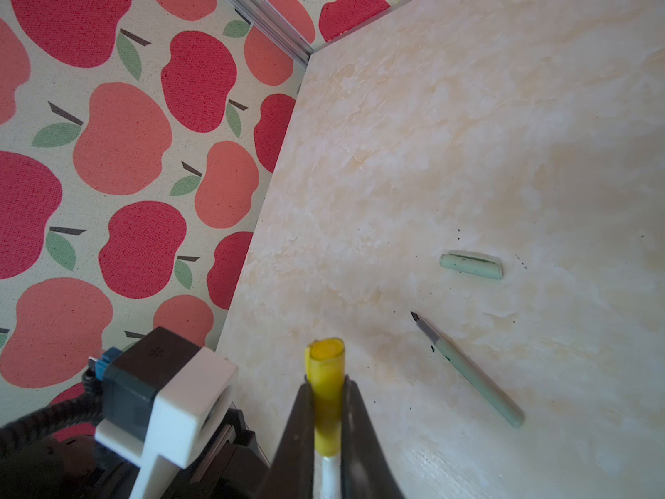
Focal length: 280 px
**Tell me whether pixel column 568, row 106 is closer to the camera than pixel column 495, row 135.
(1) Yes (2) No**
(1)

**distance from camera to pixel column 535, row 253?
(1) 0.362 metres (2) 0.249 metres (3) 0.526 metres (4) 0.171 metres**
(2)

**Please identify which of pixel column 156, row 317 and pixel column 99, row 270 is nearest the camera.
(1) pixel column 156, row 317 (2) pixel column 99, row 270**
(2)

